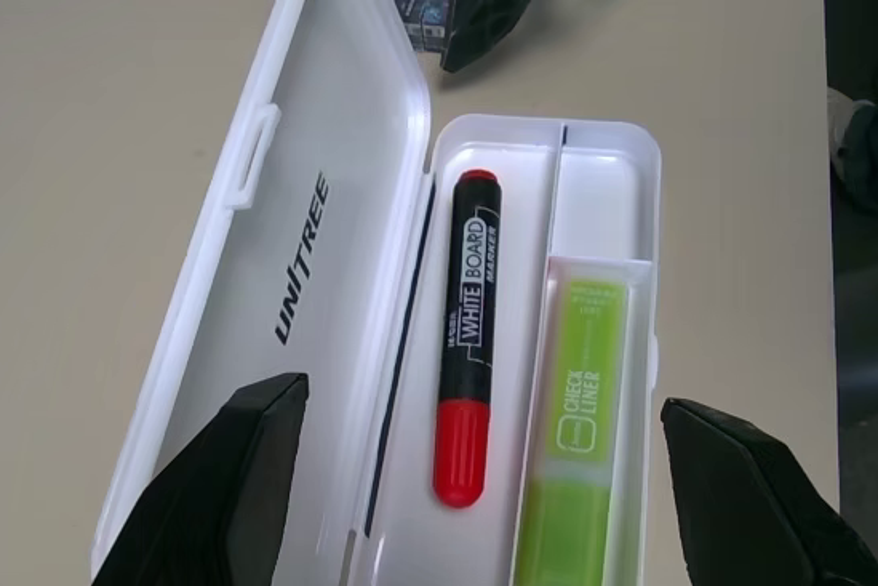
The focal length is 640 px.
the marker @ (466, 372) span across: 1.7 centimeters
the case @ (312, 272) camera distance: 18.7 centimeters
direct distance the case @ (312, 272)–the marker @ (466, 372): 5.9 centimeters
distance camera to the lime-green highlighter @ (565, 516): 19.1 centimeters
